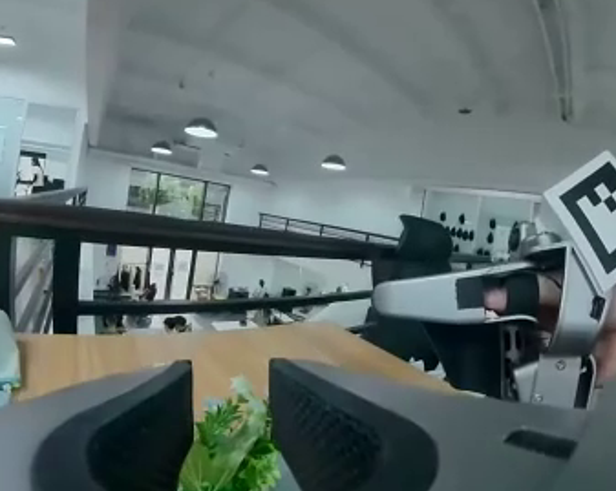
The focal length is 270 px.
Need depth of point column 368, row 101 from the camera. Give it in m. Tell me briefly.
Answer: Approximately 4.89 meters.
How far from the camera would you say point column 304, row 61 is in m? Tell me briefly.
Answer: Roughly 3.81 meters.
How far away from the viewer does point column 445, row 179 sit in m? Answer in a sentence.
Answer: It's roughly 5.84 meters from the lens.
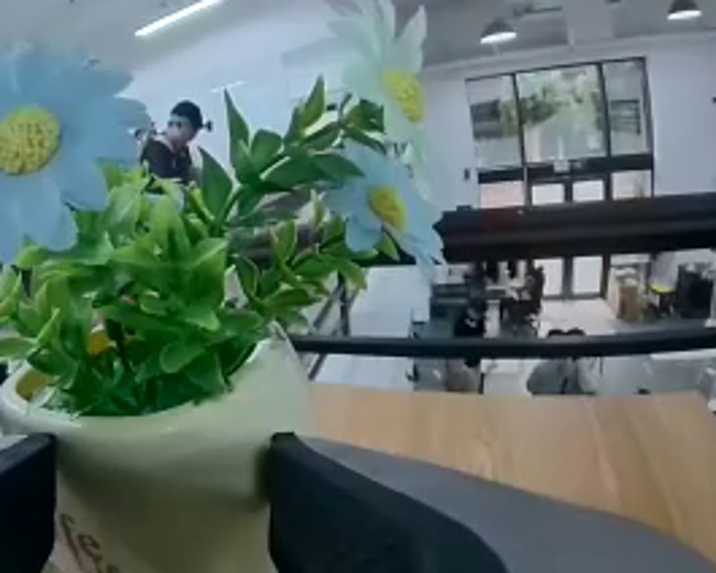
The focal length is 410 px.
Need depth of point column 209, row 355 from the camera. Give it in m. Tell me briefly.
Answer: Approximately 0.09 meters.
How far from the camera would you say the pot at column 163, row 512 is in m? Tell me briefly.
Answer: Roughly 0.08 meters.
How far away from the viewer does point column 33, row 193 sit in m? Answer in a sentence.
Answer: It's roughly 0.06 meters from the lens.
